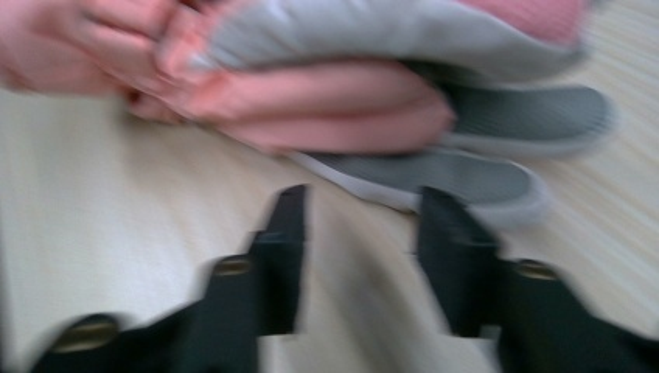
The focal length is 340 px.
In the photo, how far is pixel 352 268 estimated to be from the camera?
0.131 metres

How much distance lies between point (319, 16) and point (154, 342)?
99mm

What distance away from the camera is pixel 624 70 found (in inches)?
6.73

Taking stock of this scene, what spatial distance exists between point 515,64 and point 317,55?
0.058m

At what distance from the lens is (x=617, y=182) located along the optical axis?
0.140 m

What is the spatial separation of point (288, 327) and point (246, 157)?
104 millimetres

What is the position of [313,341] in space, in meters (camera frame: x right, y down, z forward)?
(-0.006, 0.054, 0.118)

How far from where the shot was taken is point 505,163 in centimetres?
14.6

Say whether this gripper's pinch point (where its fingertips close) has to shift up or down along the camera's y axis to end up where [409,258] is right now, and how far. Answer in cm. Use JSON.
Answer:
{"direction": "down", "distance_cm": 2.2}

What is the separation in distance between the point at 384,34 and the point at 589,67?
0.453ft

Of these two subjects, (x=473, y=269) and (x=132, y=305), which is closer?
(x=473, y=269)

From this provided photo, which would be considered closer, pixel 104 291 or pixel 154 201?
pixel 104 291

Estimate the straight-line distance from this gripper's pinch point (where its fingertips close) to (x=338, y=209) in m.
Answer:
0.030

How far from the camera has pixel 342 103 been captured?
12.9cm

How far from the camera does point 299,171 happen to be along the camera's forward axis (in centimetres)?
15.9

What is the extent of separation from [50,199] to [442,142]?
18.8 centimetres

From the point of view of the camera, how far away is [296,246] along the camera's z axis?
0.072 metres

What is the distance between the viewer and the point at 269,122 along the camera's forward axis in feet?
0.463

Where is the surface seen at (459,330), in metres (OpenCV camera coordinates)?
(0.028, 0.032, 0.074)

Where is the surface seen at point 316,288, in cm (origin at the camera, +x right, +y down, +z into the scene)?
(-0.5, 3.9, 12.8)

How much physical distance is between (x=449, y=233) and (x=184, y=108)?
0.457ft

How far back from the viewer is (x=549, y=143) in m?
0.141

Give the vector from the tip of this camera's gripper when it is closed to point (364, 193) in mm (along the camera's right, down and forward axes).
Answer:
(6, -4, 26)

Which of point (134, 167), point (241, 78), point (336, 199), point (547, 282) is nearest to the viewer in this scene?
point (547, 282)

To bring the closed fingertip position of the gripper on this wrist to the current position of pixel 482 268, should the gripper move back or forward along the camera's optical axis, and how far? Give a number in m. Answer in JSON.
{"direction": "back", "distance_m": 0.043}

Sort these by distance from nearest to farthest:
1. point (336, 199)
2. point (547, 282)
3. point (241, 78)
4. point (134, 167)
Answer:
point (547, 282) < point (241, 78) < point (336, 199) < point (134, 167)

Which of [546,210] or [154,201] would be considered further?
[154,201]
